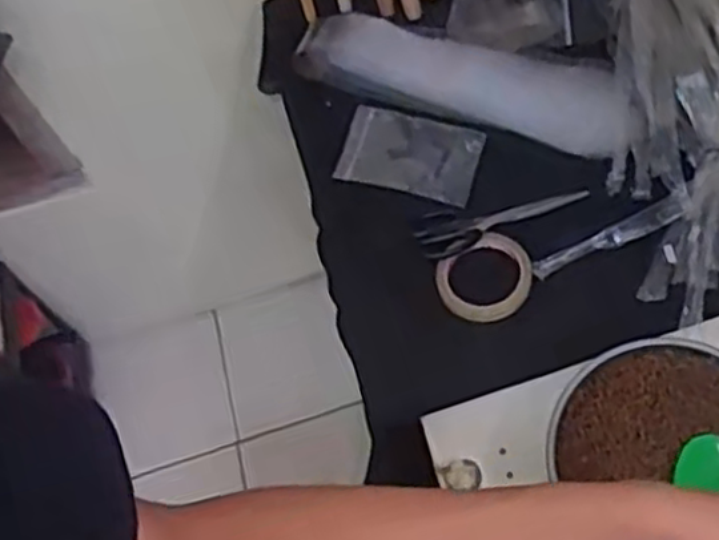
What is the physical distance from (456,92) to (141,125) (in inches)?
20.86

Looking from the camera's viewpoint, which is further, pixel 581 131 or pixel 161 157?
pixel 161 157

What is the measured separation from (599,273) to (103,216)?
865 millimetres

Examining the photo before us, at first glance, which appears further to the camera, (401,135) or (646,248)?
(401,135)

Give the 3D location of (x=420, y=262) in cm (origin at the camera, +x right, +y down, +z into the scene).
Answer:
(6.3, -0.8, 90.3)

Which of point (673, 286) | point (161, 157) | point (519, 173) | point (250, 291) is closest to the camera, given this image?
point (673, 286)

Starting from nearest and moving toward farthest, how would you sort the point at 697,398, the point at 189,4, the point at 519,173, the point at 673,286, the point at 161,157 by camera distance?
the point at 697,398 → the point at 673,286 → the point at 519,173 → the point at 189,4 → the point at 161,157

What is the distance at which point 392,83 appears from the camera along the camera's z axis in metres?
1.027

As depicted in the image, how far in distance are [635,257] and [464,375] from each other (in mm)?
208

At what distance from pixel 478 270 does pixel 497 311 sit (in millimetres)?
48

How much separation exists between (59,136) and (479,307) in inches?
28.61

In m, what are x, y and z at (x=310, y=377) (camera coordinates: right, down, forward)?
(-0.078, 0.182, 1.576)

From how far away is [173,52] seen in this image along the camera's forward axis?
1.239 metres

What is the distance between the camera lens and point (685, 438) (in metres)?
0.720

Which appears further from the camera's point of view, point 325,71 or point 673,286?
point 325,71

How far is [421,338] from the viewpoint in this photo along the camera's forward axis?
879 mm

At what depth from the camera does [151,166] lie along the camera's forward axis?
139.9 centimetres

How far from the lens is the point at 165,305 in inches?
63.88

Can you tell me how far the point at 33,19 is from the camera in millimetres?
1192

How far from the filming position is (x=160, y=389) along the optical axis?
1.619m

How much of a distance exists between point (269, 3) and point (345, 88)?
20.0 cm

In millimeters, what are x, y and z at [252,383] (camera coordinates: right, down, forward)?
(-176, 192, 1584)

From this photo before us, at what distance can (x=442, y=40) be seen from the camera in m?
1.036
